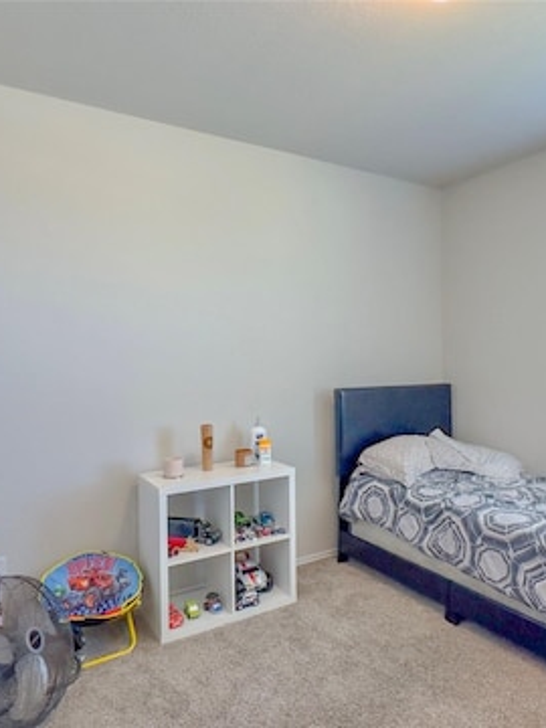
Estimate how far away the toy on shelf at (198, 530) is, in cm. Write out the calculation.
Endpoints: (167, 523), (222, 536)
Real span ≈ 28.4 cm
Span in the image = √((222 - 167)² + (536 - 523)²) = 57 px
Focal length ≈ 520 px
Distance from the camera = focal length · real span / span in the image = 520 · 28.4 / 57 = 259.1 cm
